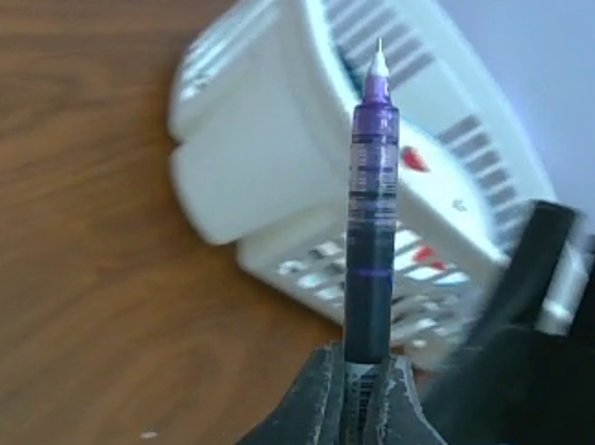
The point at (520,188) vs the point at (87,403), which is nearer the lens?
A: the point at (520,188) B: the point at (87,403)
B

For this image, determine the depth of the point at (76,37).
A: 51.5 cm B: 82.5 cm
A

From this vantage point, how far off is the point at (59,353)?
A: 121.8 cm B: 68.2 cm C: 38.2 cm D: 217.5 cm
C

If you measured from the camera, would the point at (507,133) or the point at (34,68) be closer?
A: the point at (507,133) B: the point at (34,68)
B

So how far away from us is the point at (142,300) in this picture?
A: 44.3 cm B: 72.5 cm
A

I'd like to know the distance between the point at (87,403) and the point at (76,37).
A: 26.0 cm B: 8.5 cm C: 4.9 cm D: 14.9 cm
A

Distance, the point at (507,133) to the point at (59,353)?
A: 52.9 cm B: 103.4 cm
A

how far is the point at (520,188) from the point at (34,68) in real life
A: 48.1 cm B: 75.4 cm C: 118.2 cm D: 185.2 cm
A

